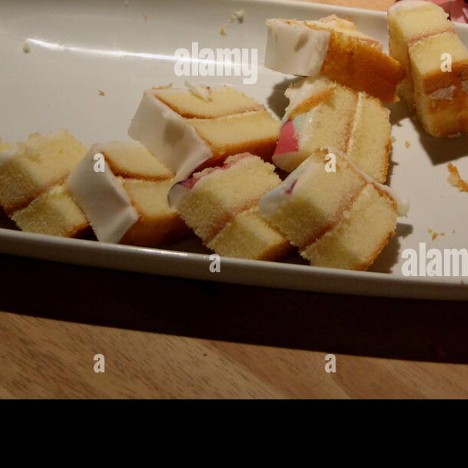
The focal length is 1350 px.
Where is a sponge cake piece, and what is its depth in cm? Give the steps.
Pixel: (333, 211)
Edges: (276, 186), (390, 237)
Size in the image = sqrt((390 - 276)^2 + (237 - 186)^2) = 125 px
Actual size: about 5.2 cm
Depth = focal length * actual size / size in the image = 1350 * 5.2 / 125 = 56.2 cm
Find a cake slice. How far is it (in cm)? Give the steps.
Pixel: (201, 126)
Edges: (131, 124), (277, 128)
Size in the image = sqrt((277 - 131)^2 + (128 - 124)^2) = 146 px
Actual size: about 6.5 cm
Depth = focal length * actual size / size in the image = 1350 * 6.5 / 146 = 60.1 cm
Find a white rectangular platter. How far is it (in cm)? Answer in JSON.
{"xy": [141, 53], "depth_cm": 66.6}
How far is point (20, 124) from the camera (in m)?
0.635
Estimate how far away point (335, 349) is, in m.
0.571
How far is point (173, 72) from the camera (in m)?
0.660
